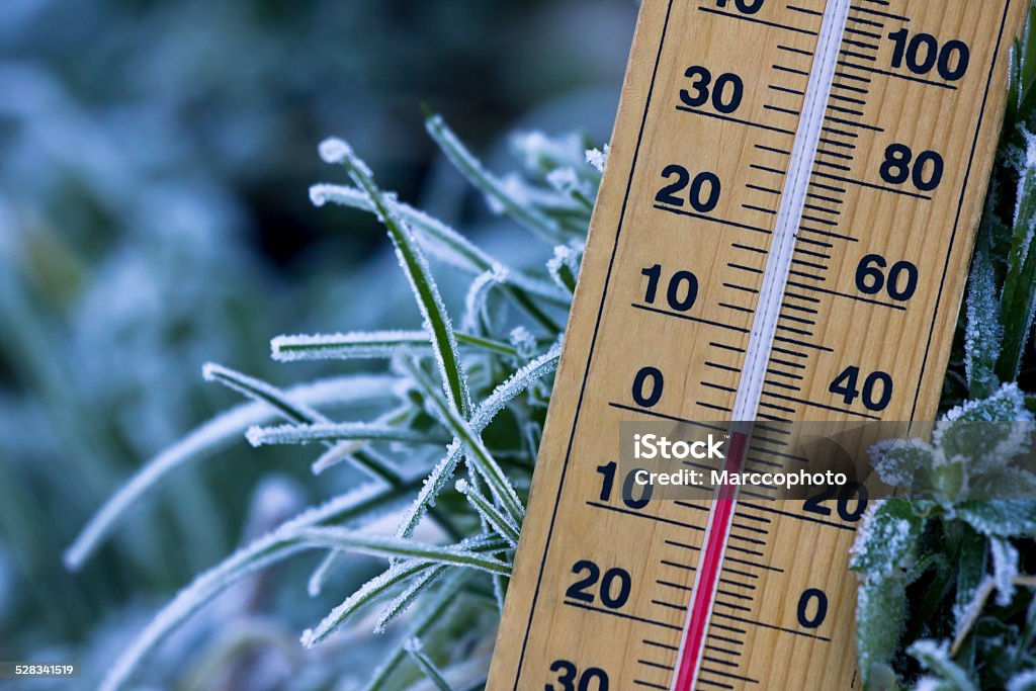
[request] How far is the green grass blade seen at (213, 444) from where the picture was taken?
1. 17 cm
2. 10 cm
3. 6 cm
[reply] 1
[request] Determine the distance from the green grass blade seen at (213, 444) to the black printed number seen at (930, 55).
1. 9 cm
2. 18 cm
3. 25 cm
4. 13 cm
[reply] 1
